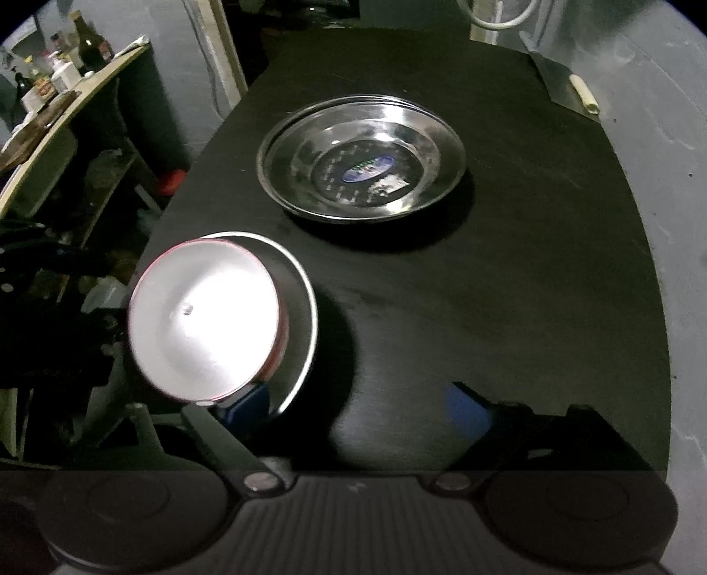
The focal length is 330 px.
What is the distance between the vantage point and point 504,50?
1.273ft

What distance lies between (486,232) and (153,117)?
1.249 m

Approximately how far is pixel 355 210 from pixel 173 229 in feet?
0.563

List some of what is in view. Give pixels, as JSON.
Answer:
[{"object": "shelf", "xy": [91, 87]}]

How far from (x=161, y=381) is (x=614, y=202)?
16.15 inches

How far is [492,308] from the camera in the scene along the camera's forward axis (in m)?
0.215

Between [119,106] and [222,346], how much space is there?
4.197 ft

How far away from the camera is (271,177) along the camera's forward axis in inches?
9.22

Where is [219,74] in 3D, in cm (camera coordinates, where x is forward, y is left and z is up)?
(75.1, 42.8, 71.4)

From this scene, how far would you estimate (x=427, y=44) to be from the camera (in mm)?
390

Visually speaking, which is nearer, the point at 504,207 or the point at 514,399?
the point at 514,399

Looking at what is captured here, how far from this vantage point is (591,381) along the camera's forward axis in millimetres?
188

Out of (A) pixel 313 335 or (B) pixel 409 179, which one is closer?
(A) pixel 313 335

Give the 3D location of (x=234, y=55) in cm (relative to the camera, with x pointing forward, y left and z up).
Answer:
(73.1, 38.2, 77.5)

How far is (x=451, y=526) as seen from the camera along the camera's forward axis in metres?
0.043

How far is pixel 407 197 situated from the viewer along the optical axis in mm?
233

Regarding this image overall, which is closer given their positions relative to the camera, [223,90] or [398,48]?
[398,48]

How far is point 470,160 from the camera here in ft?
0.894
